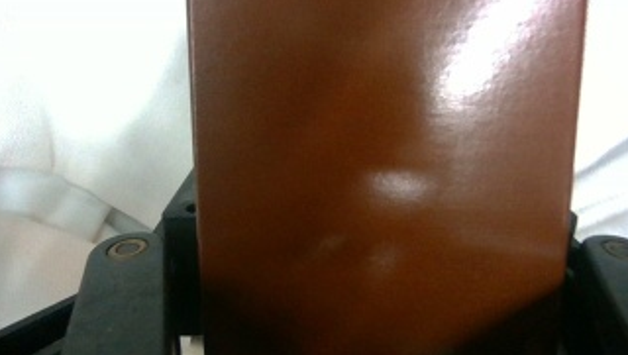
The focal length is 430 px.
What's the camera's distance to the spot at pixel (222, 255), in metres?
It's about 0.07 metres away.
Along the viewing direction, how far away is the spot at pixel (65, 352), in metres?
Somewhere near 0.05 metres.
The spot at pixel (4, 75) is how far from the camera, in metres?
0.15 metres, roughly.
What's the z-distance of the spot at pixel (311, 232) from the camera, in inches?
Its depth is about 3 inches.
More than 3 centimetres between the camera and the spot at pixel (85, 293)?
Yes
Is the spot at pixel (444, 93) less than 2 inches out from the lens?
No
